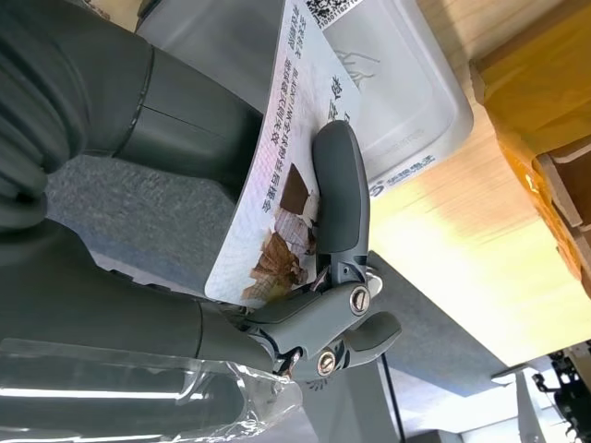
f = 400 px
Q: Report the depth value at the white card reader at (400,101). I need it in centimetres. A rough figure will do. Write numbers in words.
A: Sixteen centimetres
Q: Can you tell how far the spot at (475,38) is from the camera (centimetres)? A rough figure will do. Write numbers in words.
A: Seventeen centimetres
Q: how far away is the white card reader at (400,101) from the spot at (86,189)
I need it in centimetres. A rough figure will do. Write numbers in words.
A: One hundred twenty-three centimetres
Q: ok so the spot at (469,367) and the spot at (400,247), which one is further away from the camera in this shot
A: The spot at (469,367)
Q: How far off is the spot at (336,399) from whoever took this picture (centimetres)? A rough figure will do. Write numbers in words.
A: One hundred seven centimetres
